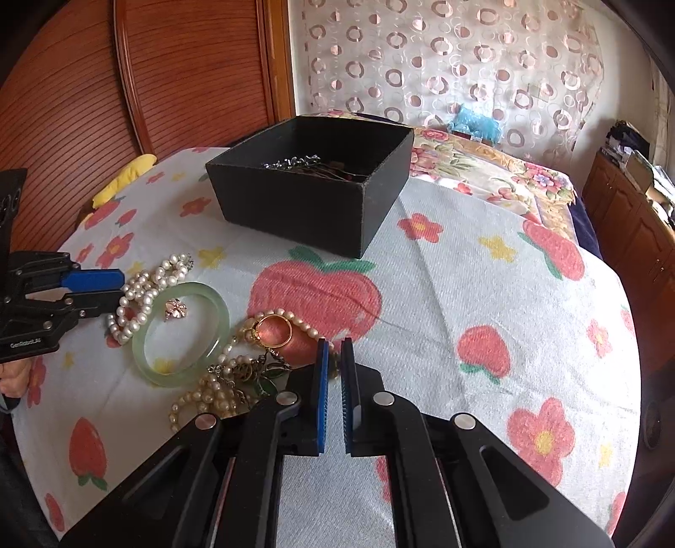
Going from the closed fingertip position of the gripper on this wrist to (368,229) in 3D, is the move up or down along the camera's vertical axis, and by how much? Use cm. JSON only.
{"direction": "up", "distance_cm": 7.1}

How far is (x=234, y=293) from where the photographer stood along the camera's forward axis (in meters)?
0.16

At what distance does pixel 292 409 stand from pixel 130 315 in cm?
15.2

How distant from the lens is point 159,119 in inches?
24.56

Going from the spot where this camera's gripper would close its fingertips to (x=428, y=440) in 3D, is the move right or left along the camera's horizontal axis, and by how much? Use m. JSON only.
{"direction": "right", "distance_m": 0.024}

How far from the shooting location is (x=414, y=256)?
17.2 cm

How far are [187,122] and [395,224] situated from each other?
1011mm

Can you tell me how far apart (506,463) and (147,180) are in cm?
48.7

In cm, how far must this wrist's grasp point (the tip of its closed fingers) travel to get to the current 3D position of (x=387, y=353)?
2.5

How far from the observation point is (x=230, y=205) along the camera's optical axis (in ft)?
0.62

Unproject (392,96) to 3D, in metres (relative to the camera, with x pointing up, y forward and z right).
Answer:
(1.422, 1.558, 0.428)

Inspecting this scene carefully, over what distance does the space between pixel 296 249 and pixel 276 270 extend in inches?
0.88

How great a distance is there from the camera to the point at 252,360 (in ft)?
0.40

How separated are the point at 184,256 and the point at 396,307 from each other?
161mm

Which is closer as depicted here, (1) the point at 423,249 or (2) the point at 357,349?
(2) the point at 357,349

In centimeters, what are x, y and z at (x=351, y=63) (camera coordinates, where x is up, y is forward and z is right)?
(170.4, 146.3, 11.7)

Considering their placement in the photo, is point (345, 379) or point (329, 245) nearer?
point (345, 379)

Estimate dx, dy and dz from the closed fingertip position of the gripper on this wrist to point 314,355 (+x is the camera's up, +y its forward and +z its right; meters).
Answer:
(0.000, 0.000, -0.012)

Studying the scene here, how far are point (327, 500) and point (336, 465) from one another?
0.060 ft

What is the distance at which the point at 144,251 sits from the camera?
19.3 centimetres

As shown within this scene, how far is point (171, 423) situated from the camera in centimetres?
10.3

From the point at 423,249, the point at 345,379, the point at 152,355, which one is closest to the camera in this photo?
the point at 345,379

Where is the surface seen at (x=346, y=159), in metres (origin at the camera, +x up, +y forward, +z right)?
(0.122, 0.234, 0.010)

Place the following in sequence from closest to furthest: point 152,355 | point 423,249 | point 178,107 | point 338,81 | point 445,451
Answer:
point 445,451
point 152,355
point 423,249
point 178,107
point 338,81

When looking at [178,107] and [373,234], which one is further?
[178,107]

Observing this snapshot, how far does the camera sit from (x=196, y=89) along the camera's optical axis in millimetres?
691

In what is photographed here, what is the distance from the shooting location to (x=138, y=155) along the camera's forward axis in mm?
643
